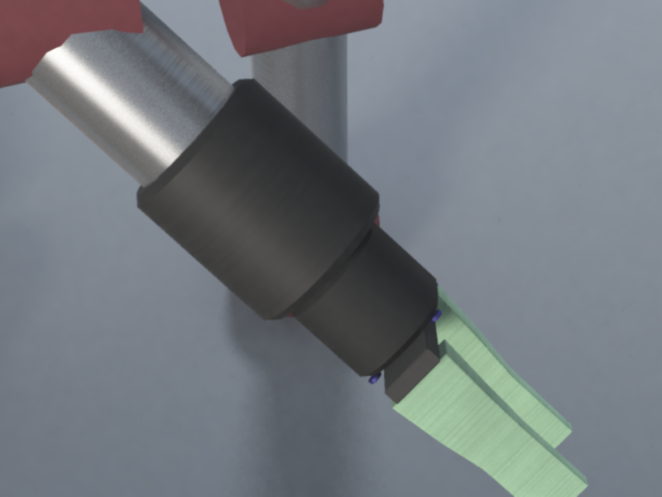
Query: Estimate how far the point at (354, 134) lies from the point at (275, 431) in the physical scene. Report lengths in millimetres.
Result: Going straight from the point at (275, 431) to the point at (354, 134) covers 198 millimeters.
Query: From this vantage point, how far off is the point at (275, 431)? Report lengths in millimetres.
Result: The point at (275, 431) appears at a camera distance of 1079 millimeters.
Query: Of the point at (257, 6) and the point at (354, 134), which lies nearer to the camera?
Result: When the point at (257, 6) and the point at (354, 134) are compared by distance to the camera, the closer is the point at (257, 6).
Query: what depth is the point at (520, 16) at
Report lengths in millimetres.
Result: In camera coordinates, the point at (520, 16) has a depth of 1263 millimeters.
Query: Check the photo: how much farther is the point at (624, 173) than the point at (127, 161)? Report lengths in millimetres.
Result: Behind the point at (127, 161), at a greater camera distance, sits the point at (624, 173), by 462 millimeters.
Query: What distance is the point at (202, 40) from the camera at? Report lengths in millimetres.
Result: As far as I can tell, the point at (202, 40) is 1253 millimeters from the camera.
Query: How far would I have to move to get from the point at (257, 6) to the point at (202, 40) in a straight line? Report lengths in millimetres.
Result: The estimated distance from the point at (202, 40) to the point at (257, 6) is 288 millimeters.
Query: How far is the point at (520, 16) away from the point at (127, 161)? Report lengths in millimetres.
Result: A string stretched from the point at (520, 16) to the point at (127, 161) would measure 575 millimeters.
